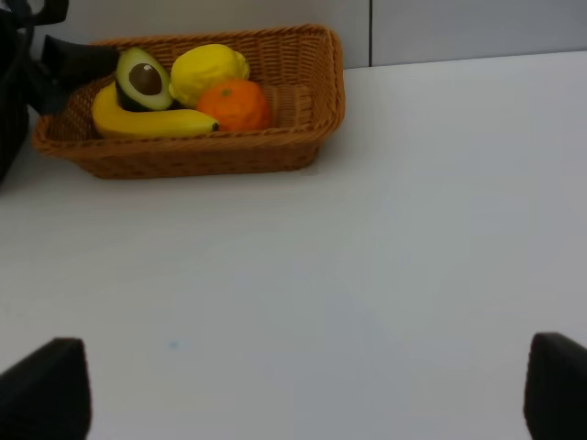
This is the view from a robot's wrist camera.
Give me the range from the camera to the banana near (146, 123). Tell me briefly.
I'd say 539 mm.
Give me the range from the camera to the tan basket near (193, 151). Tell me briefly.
I'd say 504 mm.
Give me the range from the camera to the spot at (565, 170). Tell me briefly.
I'd say 522 mm.
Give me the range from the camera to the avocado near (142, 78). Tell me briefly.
I'd say 573 mm.
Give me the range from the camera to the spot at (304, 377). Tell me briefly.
I'd say 408 mm.
